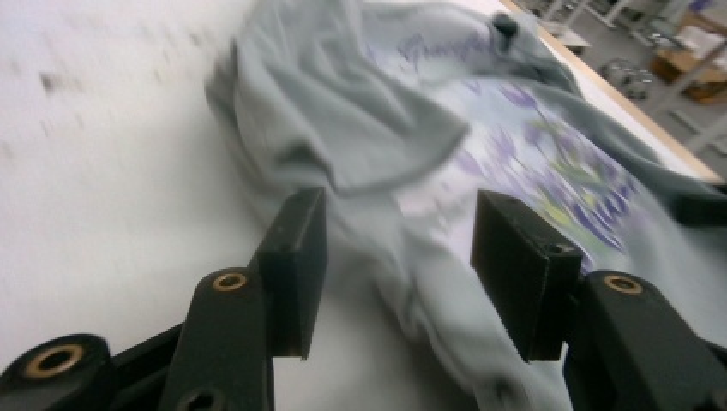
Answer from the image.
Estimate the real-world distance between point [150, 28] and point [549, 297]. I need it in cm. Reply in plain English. Just about 22.4 centimeters.
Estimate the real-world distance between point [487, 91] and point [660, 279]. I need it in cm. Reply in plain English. Just about 17.1 centimeters.
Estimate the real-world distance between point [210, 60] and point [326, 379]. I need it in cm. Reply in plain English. Just about 16.9 centimeters.
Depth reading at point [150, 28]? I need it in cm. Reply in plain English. It's about 19.6 centimeters away.
